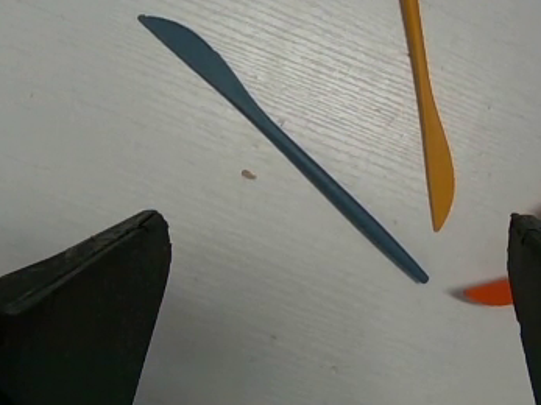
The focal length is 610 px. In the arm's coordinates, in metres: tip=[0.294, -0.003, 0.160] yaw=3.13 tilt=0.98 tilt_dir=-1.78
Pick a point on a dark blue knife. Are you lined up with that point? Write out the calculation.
Dark blue knife: at (282, 150)
Going straight down, the gripper lands at: (263, 212)
Error right in the picture ≈ 0.009 m
Error up in the picture ≈ 0.030 m
Picture right, in the arm's axes = (cos(yaw), sin(yaw)) = (cos(3.13), sin(3.13)) = (-1.000, 0.012)
Picture up, in the arm's axes = (-sin(yaw), cos(yaw)) = (-0.012, -1.000)
Move = error right × picture right + error up × picture up = 0.009 × (-1.000, 0.012) + 0.030 × (-0.012, -1.000) = (-0.009, -0.030) m
New position = tip + move = (0.294, -0.003) + (-0.009, -0.030) = (0.285, -0.033) m
Length of the move = √((-0.009)² + (-0.030)²) = 0.031 m
Lined up (within 0.02 m)? 0.031 ≥ 0.02, so no
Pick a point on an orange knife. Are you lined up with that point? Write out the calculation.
Orange knife: at (415, 44)
Going straight down, the gripper lands at: (263, 212)
Error right in the picture ≈ 0.076 m
Error up in the picture ≈ 0.085 m
Picture right, in the arm's axes = (cos(yaw), sin(yaw)) = (cos(3.13), sin(3.13)) = (-1.000, 0.012)
Picture up, in the arm's axes = (-sin(yaw), cos(yaw)) = (-0.012, -1.000)
Move = error right × picture right + error up × picture up = 0.076 × (-1.000, 0.012) + 0.085 × (-0.012, -1.000) = (-0.077, -0.084) m
New position = tip + move = (0.294, -0.003) + (-0.077, -0.084) = (0.217, -0.087) m
Length of the move = √((-0.077)² + (-0.084)²) = 0.114 m
Lined up (within 0.02 m)? 0.114 ≥ 0.02, so no
